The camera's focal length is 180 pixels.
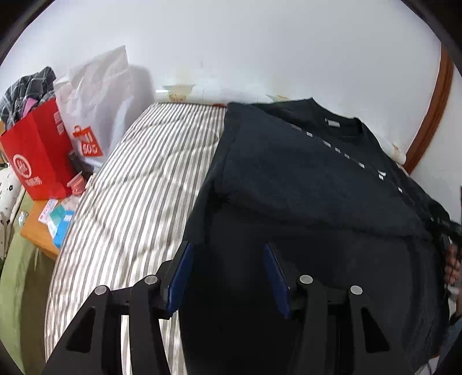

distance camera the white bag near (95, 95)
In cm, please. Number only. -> 24.7
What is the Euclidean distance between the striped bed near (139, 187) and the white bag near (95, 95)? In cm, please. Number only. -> 27.6
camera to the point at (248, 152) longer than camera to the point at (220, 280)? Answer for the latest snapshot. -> yes
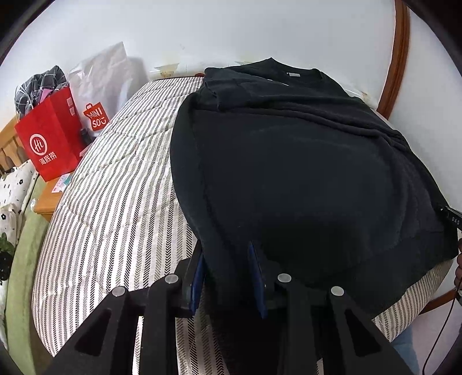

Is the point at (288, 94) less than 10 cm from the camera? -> no
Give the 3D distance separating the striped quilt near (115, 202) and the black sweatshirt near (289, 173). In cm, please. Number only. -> 16.4
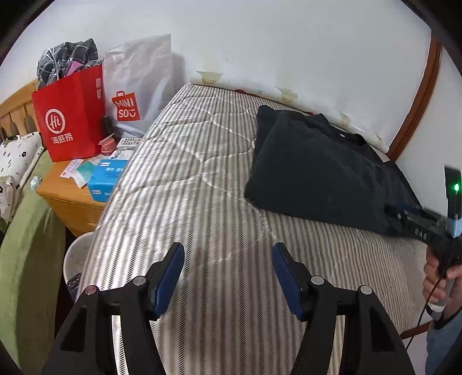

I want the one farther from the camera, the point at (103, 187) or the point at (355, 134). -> point at (355, 134)
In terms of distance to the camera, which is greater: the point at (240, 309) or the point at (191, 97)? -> point at (191, 97)
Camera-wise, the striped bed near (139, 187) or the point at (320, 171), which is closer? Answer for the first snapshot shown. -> striped bed near (139, 187)
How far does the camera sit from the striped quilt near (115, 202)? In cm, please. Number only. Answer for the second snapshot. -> 14.2
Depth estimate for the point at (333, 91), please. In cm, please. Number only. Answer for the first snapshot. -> 35.0
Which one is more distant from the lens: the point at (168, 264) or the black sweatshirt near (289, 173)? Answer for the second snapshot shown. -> black sweatshirt near (289, 173)
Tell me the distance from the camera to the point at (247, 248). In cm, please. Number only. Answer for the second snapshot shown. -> 11.2
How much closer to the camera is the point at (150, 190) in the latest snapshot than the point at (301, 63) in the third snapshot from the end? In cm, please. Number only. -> 12.8
